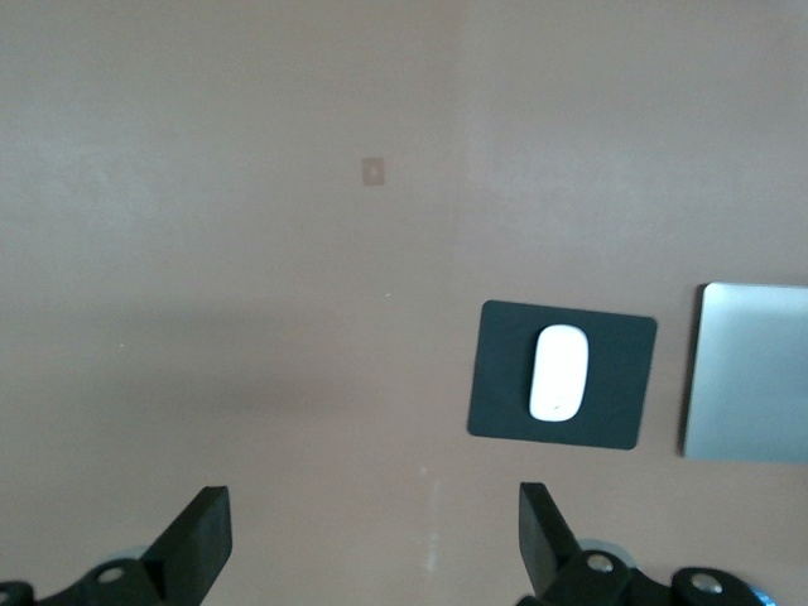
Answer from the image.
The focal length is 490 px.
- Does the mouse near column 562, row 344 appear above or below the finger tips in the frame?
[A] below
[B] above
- [B]
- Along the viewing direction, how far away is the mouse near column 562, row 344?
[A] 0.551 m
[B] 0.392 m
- [A]
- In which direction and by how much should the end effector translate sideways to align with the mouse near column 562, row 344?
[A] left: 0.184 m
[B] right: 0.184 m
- [B]
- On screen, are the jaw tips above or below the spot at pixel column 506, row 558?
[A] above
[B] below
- [A]
